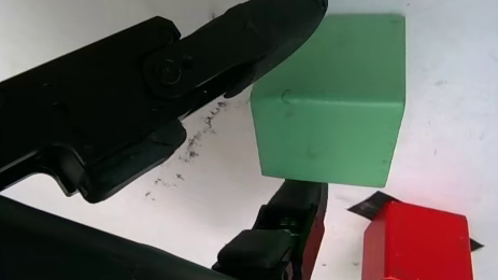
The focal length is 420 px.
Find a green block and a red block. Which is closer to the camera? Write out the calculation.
Green block: at (328, 108), depth ≈ 13.2 cm
Red block: at (416, 246), depth ≈ 22.8 cm
Comparison: 13.2 < 22.8
Closer to the camera: green block
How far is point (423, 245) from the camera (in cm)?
22.8
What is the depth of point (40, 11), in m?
0.194
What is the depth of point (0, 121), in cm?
7.3
